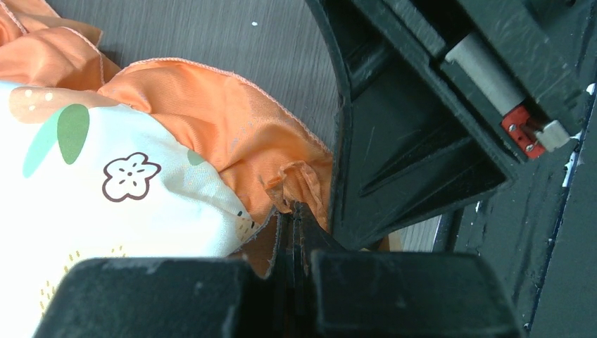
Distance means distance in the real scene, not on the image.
The vector from the spot at [32, 51] to the spot at [345, 190] has a length of 8 inches.
distance from the spot at [44, 267] to the spot at [41, 66] is roughly 5 inches
Weighing the spot at [345, 190] against the spot at [32, 51] for camera distance, the nearer is the spot at [345, 190].
As far as I can tell, the spot at [552, 145] is 4 inches from the camera.
